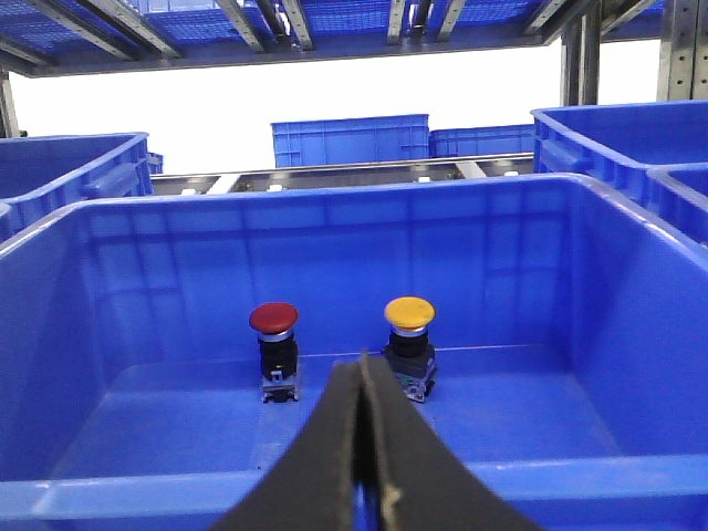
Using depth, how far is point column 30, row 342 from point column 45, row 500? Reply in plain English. The vector from point column 30, row 342 to point column 45, row 500 has a length of 24.1 centimetres.
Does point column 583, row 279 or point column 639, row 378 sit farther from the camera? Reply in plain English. Between point column 583, row 279 and point column 639, row 378, the more distant from the lens is point column 583, row 279.
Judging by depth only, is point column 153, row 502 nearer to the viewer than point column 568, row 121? yep
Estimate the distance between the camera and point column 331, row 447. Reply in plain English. Judging by eye, point column 331, row 447 is 8.0 centimetres from the camera.
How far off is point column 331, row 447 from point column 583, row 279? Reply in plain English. From point column 583, row 279 to point column 331, row 447 it is 40.2 centimetres.
